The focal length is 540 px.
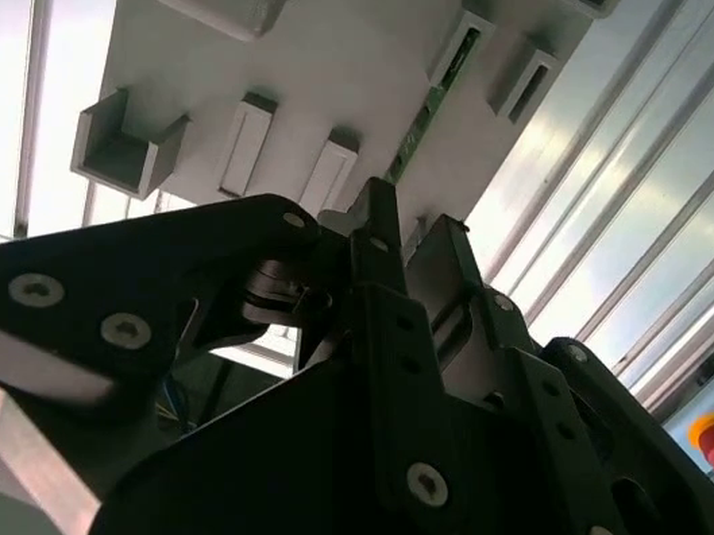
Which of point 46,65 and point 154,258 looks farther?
point 46,65

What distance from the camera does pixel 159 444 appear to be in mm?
72

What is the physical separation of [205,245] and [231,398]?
1419 millimetres

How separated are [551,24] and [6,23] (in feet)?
0.882

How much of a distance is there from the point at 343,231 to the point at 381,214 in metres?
0.012

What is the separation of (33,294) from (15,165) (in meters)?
0.293

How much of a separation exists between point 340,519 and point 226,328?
0.052m

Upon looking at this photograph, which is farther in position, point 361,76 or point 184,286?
point 361,76

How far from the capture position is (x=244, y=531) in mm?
60

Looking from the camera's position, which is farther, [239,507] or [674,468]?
[674,468]

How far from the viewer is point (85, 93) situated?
0.285 metres

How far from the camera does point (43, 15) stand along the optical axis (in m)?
0.265

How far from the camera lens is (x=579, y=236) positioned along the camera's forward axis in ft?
1.019

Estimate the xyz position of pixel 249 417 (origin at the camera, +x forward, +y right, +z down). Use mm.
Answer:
(73, -15, 20)

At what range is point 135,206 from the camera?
323mm

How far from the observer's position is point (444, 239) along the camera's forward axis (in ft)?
0.495

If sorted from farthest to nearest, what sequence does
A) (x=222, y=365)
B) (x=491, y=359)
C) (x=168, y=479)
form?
(x=222, y=365) → (x=491, y=359) → (x=168, y=479)

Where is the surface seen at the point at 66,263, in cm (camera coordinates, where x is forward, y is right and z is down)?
(7.8, -4.2, -0.1)

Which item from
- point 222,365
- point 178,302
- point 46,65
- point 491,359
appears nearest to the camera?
point 178,302

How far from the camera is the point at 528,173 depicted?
0.291m

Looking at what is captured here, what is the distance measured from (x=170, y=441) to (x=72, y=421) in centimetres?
1.2

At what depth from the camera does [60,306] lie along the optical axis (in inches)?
2.83

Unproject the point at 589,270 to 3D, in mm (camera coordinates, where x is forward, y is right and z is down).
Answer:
(322, 142, 2)
